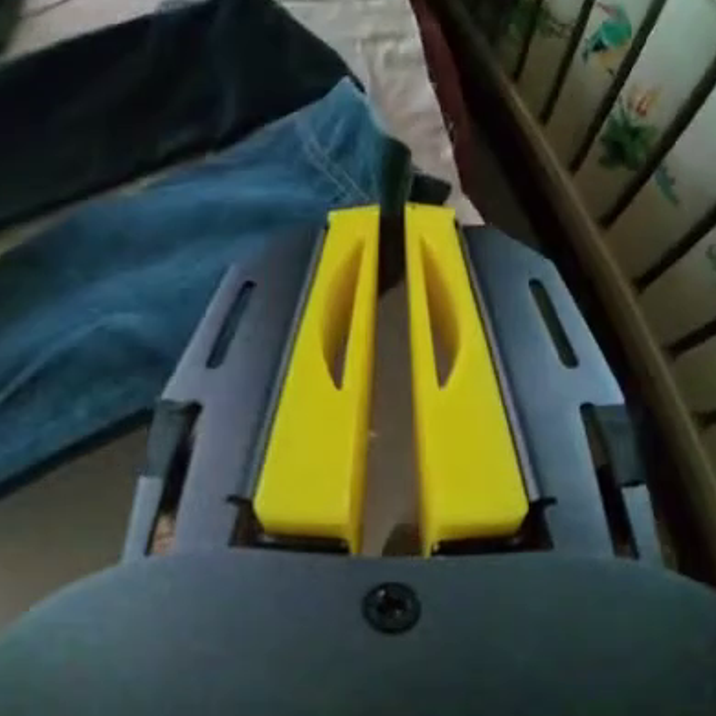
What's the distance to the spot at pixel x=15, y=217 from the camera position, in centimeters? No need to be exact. 38 cm
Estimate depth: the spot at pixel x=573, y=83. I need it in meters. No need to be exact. 0.78 m
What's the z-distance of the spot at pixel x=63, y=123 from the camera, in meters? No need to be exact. 0.40 m
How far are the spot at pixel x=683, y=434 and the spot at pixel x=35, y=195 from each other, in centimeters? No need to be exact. 100 cm
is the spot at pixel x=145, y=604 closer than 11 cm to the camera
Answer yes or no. yes
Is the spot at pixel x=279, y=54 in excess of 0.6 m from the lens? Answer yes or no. no
